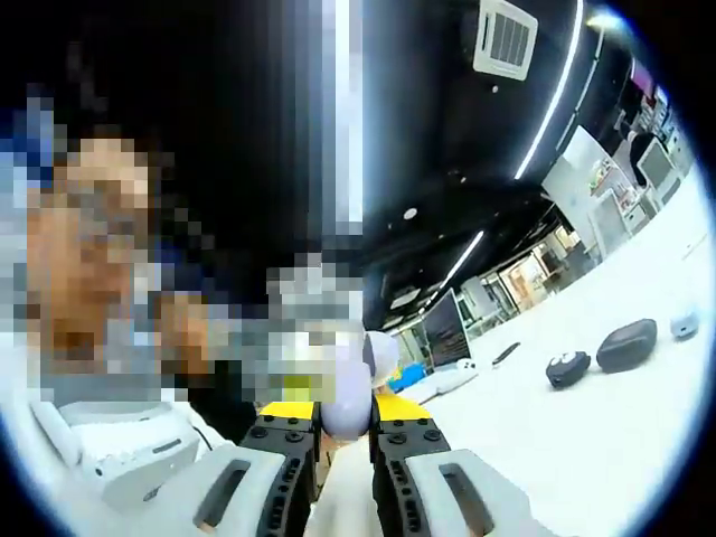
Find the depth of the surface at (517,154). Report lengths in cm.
259.9
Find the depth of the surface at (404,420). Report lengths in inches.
3.0
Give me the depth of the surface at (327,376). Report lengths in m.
0.094
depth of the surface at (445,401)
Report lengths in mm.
468
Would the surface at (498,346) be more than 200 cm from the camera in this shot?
nope
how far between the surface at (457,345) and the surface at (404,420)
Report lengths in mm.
693
